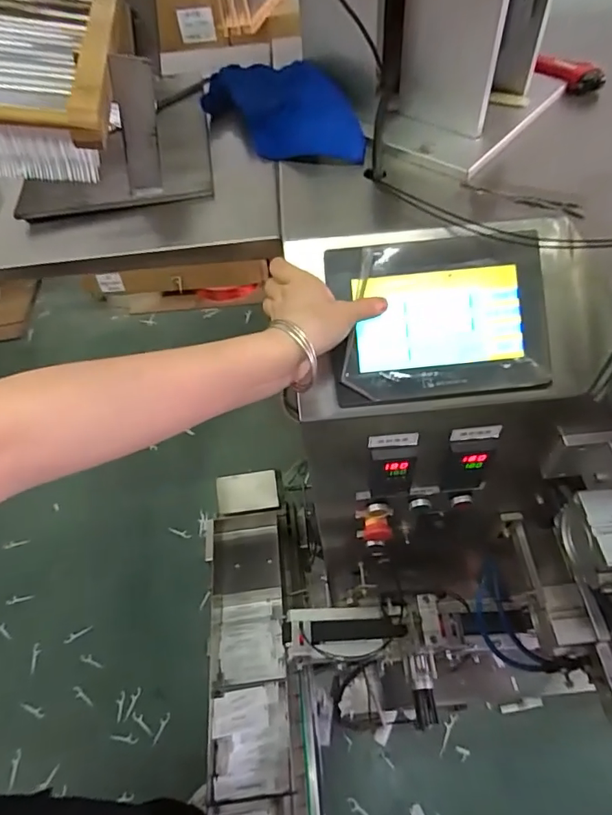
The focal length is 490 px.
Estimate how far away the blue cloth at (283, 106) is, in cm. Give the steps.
Endpoints: (202, 108), (357, 115)
True size ≈ 17.8 cm
Apparent size = √((357 − 202)² + (115 − 108)²) = 155 px
Distance = focal length × true size / apparent size = 490 × 17.8 / 155 = 56.3 cm
